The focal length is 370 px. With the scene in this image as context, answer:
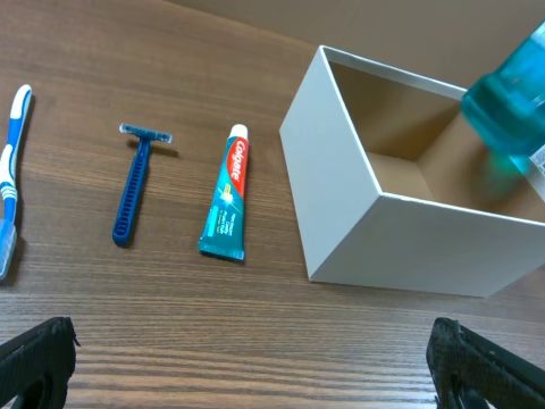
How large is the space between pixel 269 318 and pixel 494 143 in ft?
0.774

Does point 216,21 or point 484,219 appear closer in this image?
point 484,219

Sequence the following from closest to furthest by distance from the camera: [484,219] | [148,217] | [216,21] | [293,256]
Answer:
1. [484,219]
2. [148,217]
3. [293,256]
4. [216,21]

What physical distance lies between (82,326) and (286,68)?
0.423m

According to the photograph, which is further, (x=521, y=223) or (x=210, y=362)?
(x=521, y=223)

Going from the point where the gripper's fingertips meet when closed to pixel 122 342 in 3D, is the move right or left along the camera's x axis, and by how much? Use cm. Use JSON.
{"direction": "left", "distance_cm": 8.2}

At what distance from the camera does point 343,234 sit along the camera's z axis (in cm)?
24.8

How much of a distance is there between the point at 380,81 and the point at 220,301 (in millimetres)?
265

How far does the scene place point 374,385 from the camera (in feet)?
0.823

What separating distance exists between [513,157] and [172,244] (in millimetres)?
309

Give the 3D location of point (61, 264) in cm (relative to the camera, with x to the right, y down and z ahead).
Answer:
(-13.4, 3.8, 22.6)

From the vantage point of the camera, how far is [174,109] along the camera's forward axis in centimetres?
36.8

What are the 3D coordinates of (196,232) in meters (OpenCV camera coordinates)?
(-0.058, 0.021, 0.280)

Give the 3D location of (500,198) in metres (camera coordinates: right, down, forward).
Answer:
(0.210, -0.006, 0.348)

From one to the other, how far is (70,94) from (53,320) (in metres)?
0.306

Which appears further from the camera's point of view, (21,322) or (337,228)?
(337,228)

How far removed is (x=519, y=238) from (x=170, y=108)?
0.318 meters

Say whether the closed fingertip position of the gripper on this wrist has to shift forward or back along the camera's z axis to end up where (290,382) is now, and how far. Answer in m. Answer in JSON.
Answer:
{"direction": "forward", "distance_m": 0.137}

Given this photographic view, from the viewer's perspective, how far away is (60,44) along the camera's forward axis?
37.3 cm

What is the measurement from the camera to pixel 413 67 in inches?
26.42

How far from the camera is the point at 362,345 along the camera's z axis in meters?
0.267

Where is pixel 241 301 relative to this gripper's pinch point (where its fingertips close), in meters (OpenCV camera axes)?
(-0.016, 0.034, 0.161)

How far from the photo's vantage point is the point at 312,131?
314 mm

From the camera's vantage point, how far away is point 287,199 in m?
0.340

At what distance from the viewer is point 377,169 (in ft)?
1.398

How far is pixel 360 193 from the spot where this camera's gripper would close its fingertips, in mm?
157

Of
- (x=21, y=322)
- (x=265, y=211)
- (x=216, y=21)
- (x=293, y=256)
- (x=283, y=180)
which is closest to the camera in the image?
(x=21, y=322)
